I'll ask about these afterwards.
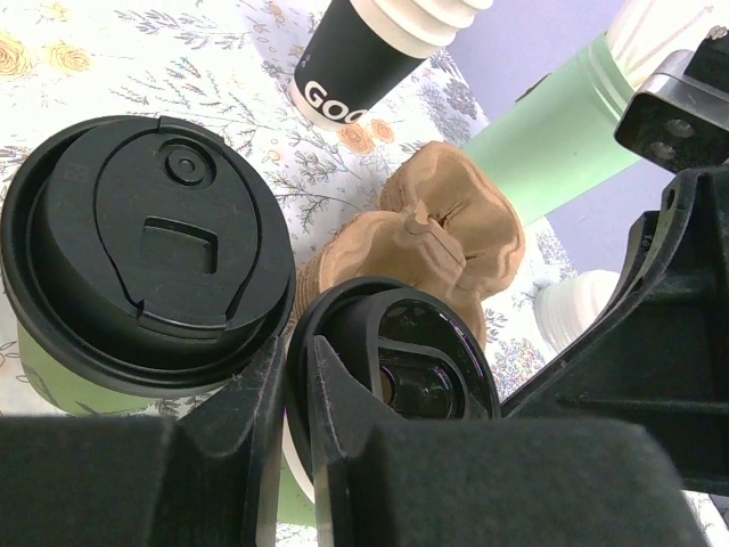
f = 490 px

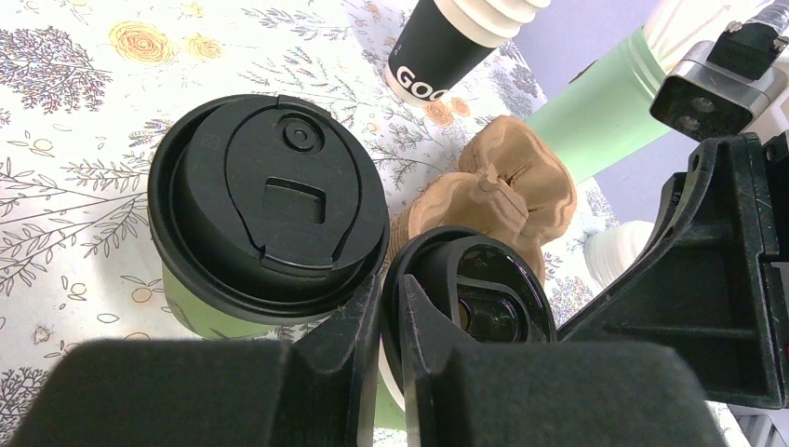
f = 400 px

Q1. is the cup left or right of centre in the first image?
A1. right

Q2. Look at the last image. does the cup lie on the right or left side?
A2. right

